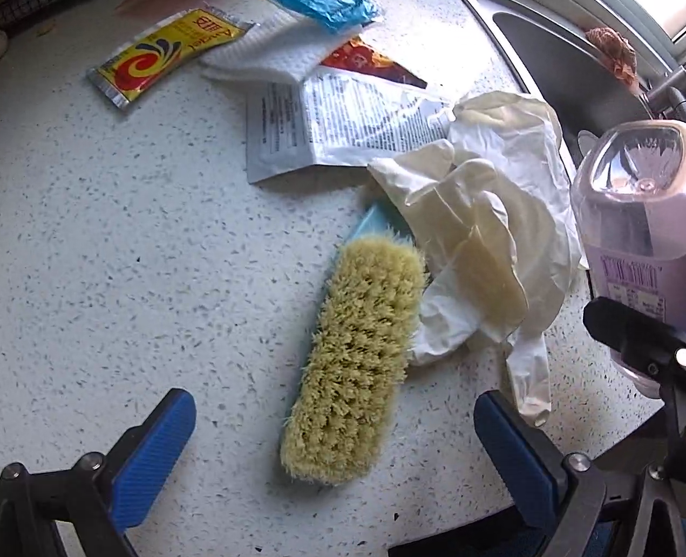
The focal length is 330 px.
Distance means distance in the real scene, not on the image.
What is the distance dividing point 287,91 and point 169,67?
77 mm

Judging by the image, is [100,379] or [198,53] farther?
[198,53]

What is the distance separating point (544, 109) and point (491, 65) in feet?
0.339

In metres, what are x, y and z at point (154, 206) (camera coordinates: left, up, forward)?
(0.081, 0.032, 0.123)

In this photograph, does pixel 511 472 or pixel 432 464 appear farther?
pixel 432 464

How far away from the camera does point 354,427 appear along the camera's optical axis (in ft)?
0.302

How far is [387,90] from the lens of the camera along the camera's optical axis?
14.8 centimetres

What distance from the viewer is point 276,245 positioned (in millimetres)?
130

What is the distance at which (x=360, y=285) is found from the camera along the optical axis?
104mm

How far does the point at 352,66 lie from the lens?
0.142m

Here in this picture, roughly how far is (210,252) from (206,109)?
7.8cm

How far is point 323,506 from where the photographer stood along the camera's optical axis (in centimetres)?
10.8

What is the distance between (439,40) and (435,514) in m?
0.296

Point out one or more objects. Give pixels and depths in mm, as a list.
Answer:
- desk (84,282): 109 mm
- glove (483,234): 116 mm

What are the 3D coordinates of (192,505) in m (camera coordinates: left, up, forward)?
(0.060, -0.090, 0.098)

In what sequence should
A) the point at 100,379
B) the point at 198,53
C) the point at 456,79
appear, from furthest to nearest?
the point at 456,79 > the point at 198,53 > the point at 100,379

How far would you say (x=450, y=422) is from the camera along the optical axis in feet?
0.414

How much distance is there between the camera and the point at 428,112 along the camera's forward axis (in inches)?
6.21
